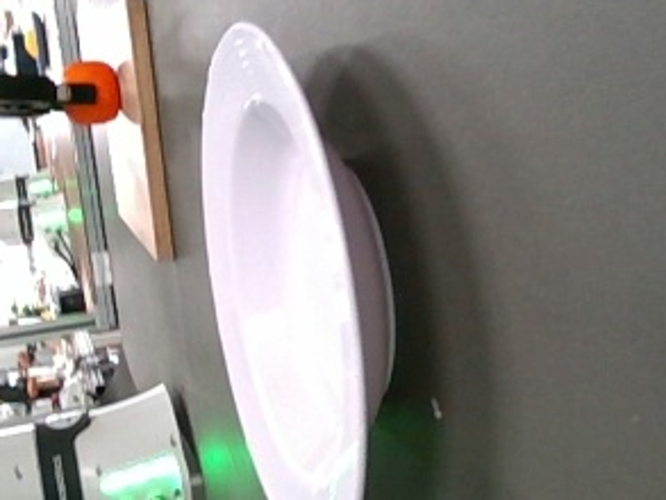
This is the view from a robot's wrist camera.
[INFO] the point at [451, 237] camera depth: 270 mm.
[INFO] Euclidean distance the point at [567, 26] to the point at [480, 171]: 56 mm.
[INFO] the point at [567, 26] z-depth: 201 mm.
[INFO] the point at [564, 278] to the point at [451, 237] dist: 60 mm.
[INFO] camera proximity the point at [330, 80] vs the point at [564, 278]: The point at [564, 278].
[INFO] camera-to-point at [480, 171] distance: 247 mm.
[INFO] the point at [271, 480] depth estimate: 405 mm.
[INFO] line length the point at [330, 80] to the point at [271, 480]: 184 mm.
